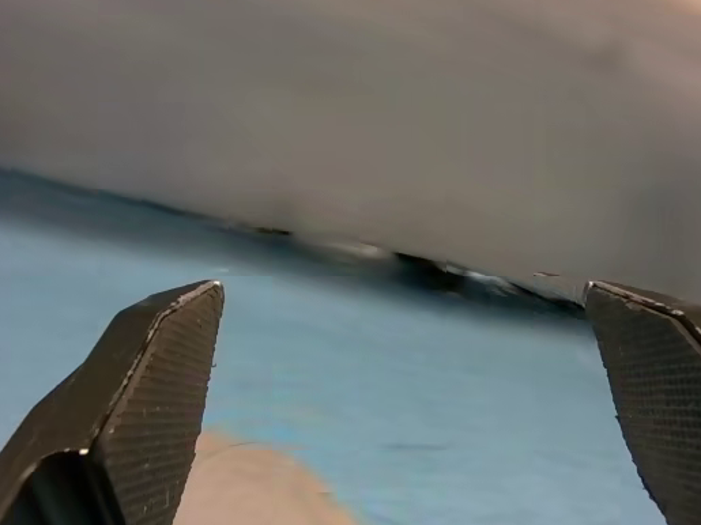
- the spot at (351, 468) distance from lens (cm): 26.4
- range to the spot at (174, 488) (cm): 8.2
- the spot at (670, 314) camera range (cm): 7.9
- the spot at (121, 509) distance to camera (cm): 6.4
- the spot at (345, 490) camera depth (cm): 24.9
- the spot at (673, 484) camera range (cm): 7.7
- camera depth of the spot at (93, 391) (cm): 6.6
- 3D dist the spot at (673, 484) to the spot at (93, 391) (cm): 8.1
